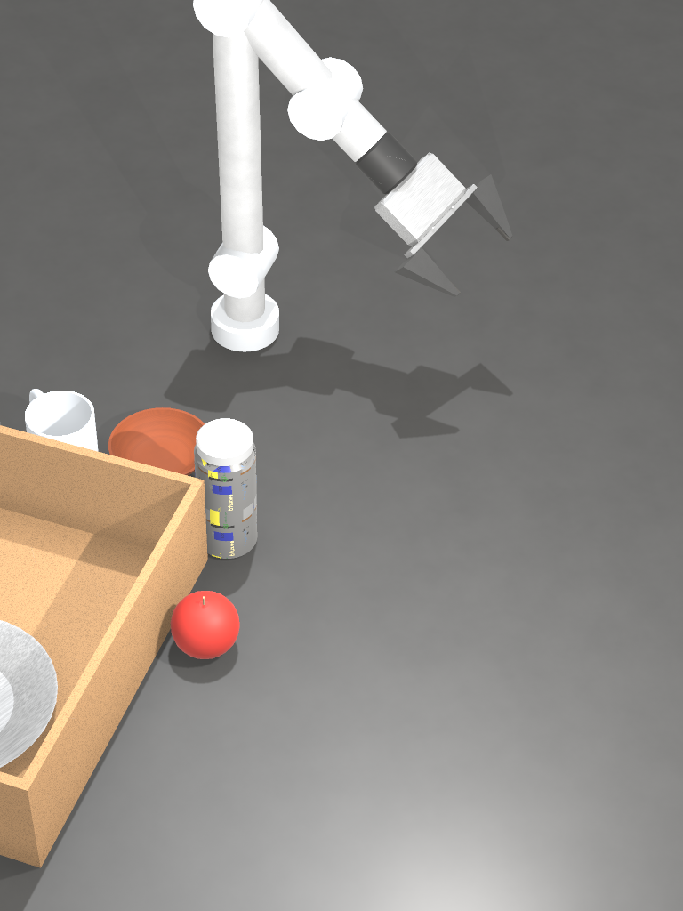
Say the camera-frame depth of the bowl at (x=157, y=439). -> about 2.06 m
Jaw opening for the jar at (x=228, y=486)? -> about 0.05 m
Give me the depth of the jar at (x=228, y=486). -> about 1.85 m
